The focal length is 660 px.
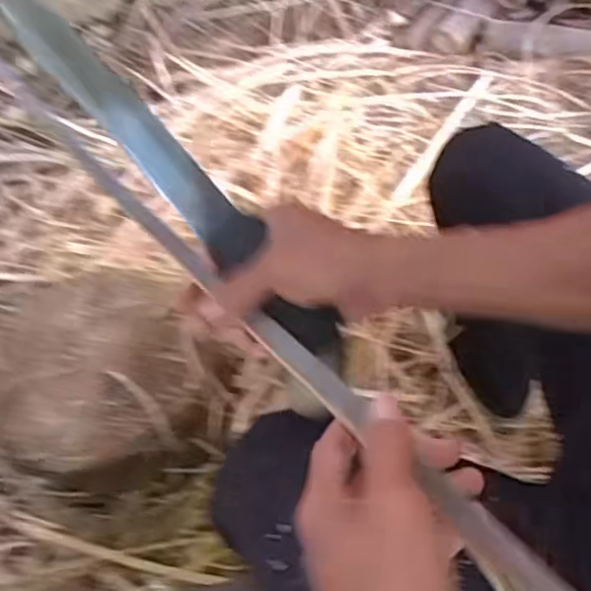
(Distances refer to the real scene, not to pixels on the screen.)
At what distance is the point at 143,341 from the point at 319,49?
30.02 inches

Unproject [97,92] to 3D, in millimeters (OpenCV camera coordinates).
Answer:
(-133, -141, 472)

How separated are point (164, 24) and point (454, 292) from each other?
119.3 centimetres

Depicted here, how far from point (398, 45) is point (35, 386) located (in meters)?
0.989

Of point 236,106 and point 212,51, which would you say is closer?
point 236,106

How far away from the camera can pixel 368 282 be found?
1.369 feet

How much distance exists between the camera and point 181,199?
462 mm

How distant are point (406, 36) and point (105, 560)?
3.720ft

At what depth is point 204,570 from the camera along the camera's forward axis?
0.814 meters

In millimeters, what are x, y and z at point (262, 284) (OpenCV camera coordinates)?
(-18, -8, 419)

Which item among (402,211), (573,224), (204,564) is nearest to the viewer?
(573,224)

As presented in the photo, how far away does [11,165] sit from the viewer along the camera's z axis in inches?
44.44

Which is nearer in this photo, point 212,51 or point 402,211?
point 402,211

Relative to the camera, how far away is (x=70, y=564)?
842mm

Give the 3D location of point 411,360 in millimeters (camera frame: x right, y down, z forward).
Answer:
(169, 91, 934)

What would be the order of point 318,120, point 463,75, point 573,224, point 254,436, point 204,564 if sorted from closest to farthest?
point 573,224 < point 254,436 < point 204,564 < point 318,120 < point 463,75

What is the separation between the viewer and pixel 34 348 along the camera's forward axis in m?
0.829

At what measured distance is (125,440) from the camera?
2.558 feet

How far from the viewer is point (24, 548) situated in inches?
34.82

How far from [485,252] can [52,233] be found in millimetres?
813

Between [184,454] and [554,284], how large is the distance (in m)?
0.561

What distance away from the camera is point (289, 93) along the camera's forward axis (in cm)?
116.7
